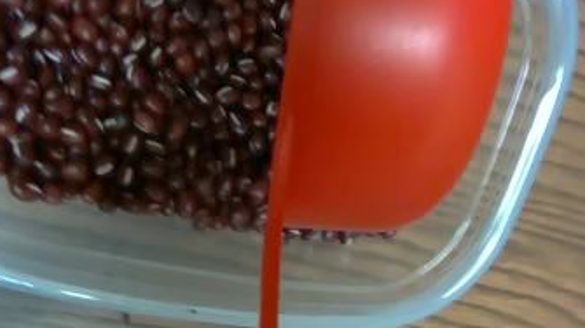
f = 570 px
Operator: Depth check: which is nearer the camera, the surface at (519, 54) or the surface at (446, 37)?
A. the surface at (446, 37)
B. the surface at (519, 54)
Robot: A. the surface at (446, 37)
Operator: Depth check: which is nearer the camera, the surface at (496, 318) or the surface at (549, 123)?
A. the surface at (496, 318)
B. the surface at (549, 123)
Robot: B. the surface at (549, 123)
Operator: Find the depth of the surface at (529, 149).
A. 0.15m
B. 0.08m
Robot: A. 0.15m
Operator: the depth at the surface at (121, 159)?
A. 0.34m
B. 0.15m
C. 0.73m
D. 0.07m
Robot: B. 0.15m
